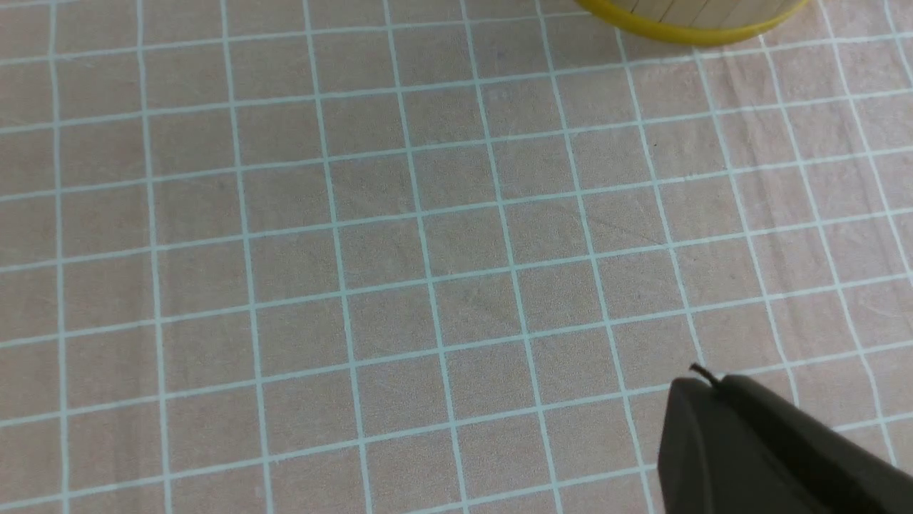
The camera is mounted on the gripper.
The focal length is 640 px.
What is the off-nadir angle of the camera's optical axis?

about 16°

